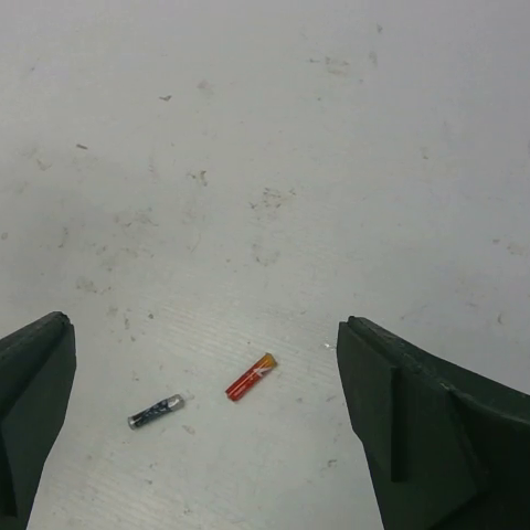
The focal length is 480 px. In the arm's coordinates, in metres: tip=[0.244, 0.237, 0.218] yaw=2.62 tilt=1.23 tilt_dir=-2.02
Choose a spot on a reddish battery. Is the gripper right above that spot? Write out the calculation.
Reddish battery: pixel (252, 375)
Spot straight below the gripper: (272, 389)
Error right in the picture ≈ -0.013 m
Error up in the picture ≈ 0.009 m
Picture right, in the arm's axes = (cos(yaw), sin(yaw)) = (cos(2.62), sin(2.62)) = (-0.867, 0.498)
Picture up, in the arm's axes = (-sin(yaw), cos(yaw)) = (-0.498, -0.867)
Move = error right × picture right + error up × picture up = -0.013 × (-0.867, 0.498) + 0.009 × (-0.498, -0.867) = (0.007, -0.014) m
New position = tip + move = (0.244, 0.237) + (0.007, -0.014) = (0.251, 0.223) m
Length of the move = √(0.007² + (-0.014)²) = 0.016 m
Lined up (within 0.02 m)? 0.016 < 0.02, so yes
